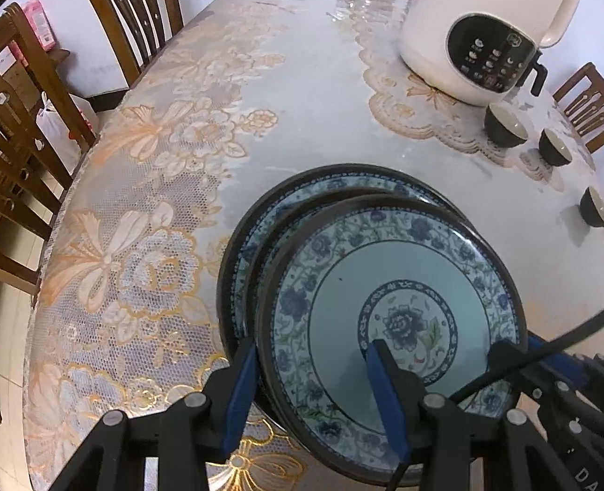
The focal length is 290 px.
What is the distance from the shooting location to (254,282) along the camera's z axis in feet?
0.466

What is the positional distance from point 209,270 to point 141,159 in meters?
0.117

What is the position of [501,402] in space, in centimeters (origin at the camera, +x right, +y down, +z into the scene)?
(10.5, 8.0, 10.6)

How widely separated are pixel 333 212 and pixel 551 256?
23.8 centimetres

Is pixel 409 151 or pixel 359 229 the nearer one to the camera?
pixel 359 229

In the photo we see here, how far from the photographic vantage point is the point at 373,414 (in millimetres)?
104

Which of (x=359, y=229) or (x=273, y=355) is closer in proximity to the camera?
(x=273, y=355)

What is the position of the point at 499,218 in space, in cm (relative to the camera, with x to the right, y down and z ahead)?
(17.4, -2.8, 21.0)

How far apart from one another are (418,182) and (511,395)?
0.473 feet

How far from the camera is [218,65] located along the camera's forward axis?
262 mm

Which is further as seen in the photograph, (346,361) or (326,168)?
(326,168)

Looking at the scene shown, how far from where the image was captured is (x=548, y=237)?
0.212 meters

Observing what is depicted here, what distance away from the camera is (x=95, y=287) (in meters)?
0.150

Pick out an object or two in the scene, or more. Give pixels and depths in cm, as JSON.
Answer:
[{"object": "table", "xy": [305, 106], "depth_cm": 23.7}, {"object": "plate", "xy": [389, 289], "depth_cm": 13.6}, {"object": "stacked plates", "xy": [249, 251], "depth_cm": 15.1}]

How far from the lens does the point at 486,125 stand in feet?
0.824

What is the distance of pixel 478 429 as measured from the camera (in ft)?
0.188

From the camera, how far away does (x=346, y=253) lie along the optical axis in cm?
14.0

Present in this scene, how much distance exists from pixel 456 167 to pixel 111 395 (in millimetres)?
316
